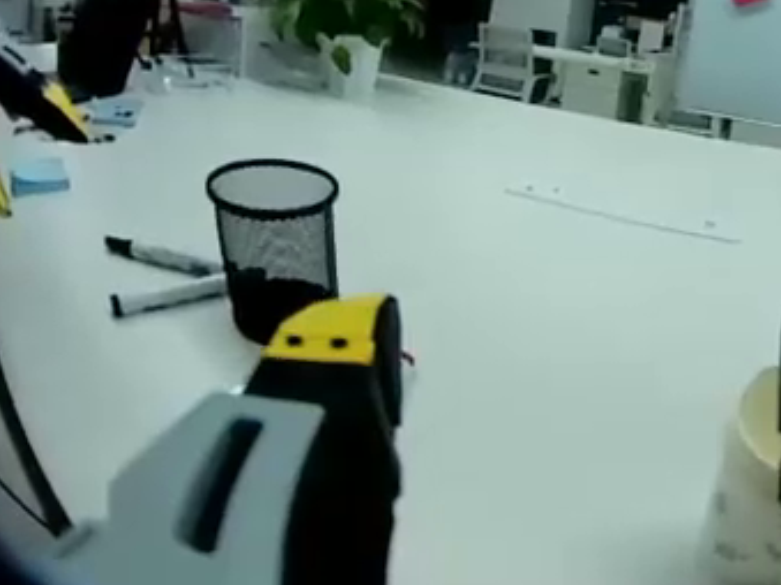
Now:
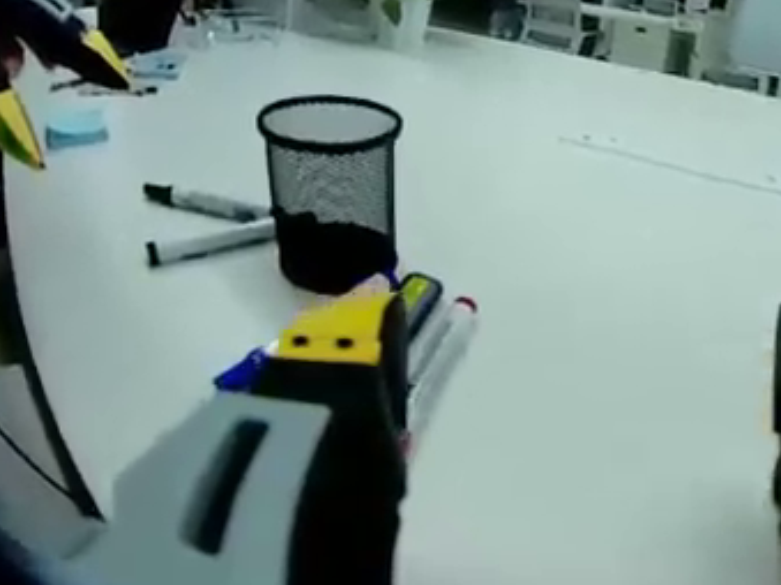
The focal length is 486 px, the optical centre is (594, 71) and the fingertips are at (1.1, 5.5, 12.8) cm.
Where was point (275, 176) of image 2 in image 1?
[225, 235]
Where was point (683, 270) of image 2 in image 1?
[622, 322]
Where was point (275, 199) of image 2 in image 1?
[226, 256]
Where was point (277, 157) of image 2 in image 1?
[226, 220]
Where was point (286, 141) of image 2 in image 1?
[233, 207]
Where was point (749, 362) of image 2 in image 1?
[692, 409]
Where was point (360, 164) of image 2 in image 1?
[302, 228]
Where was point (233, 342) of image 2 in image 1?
[195, 388]
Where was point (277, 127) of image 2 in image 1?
[225, 193]
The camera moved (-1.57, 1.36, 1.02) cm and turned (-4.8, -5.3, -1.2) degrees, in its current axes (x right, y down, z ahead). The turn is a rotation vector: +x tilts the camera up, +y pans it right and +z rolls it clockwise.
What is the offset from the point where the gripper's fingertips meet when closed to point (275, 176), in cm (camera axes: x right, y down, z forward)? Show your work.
Same point in image 1: (225, 235)
Lens distortion: too large to triangulate
Estimated depth ≈ 21.6 cm
Right of the camera ≈ -17.1 cm
Down from the camera ≈ 5.6 cm
From the fingertips = (right, down, depth) - fingertips = (-17.1, 5.6, 21.6) - (1.1, 5.5, 12.8) = (-18.2, 0.1, 8.8) cm
Is that point where the fingertips would close? no
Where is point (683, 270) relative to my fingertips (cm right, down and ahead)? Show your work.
Same point in image 1: (622, 322)
Lens distortion: too large to triangulate
Estimated depth ≈ 32.7 cm
Right of the camera ≈ 6.4 cm
Down from the camera ≈ 14.4 cm
From the fingertips = (right, down, depth) - fingertips = (6.4, 14.4, 32.7) - (1.1, 5.5, 12.8) = (5.3, 8.9, 19.9) cm
Is that point where the fingertips would close? no
